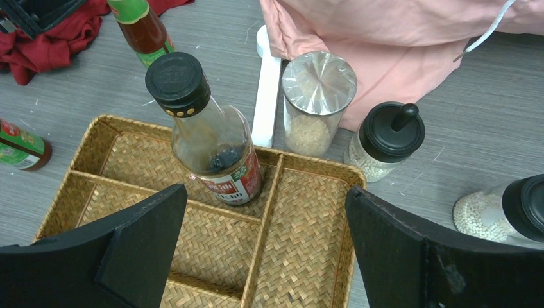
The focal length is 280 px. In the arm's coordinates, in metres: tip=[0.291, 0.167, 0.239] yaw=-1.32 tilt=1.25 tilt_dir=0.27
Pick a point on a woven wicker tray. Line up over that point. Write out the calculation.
Woven wicker tray: at (97, 137)
Where the gripper would land: (275, 235)
Offset right in the image ~ -0.234 m
Offset up in the image ~ 0.123 m
Image right, in the arm's axes = (cos(yaw), sin(yaw)) = (cos(-1.32), sin(-1.32)) = (0.248, -0.969)
Image up, in the arm's axes = (-sin(yaw), cos(yaw)) = (0.969, 0.248)
Move = offset right * image right + offset up * image up = -0.234 * (0.248, -0.969) + 0.123 * (0.969, 0.248) = (0.061, 0.257) m
Goal = tip + move = (0.291, 0.167) + (0.061, 0.257) = (0.352, 0.424) m
Length of the move = sqrt(0.061**2 + 0.257**2) = 0.264 m
Already lined up (within 0.02 m)? 0.264 >= 0.02, so no
